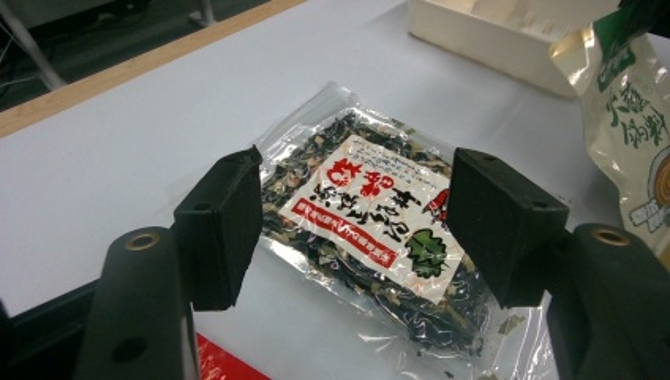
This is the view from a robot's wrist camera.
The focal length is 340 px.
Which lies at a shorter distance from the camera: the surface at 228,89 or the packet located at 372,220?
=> The packet located at 372,220
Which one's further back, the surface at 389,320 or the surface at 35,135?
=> The surface at 35,135
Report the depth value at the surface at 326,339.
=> 19.7 centimeters
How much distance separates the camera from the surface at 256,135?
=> 30.8 centimeters
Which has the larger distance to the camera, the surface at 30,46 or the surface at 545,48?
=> The surface at 30,46
